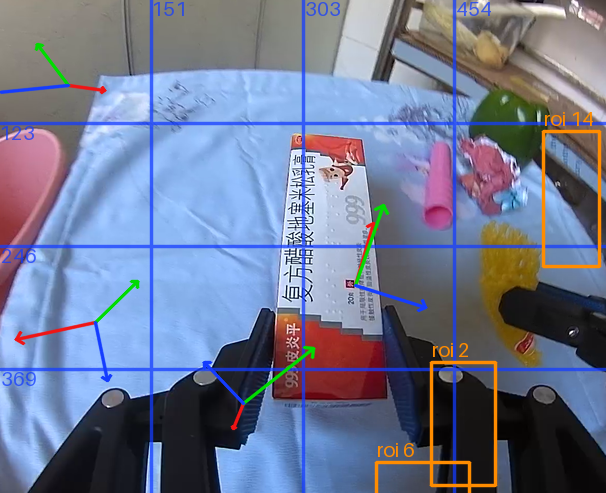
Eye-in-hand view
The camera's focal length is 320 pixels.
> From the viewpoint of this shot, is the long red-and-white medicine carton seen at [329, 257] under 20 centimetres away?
yes
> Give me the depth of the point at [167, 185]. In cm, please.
roughly 22.3 centimetres
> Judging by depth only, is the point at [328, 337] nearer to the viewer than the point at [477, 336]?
yes
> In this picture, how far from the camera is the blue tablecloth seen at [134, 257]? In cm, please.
roughly 18.2 centimetres
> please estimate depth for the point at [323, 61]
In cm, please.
roughly 106.2 centimetres
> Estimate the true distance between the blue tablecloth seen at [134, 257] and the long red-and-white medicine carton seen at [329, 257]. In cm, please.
roughly 12.9 centimetres
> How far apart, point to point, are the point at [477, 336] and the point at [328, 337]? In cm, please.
roughly 12.6 centimetres
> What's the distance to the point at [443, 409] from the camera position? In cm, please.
roughly 6.8 centimetres
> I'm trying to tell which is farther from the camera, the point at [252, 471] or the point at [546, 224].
the point at [546, 224]
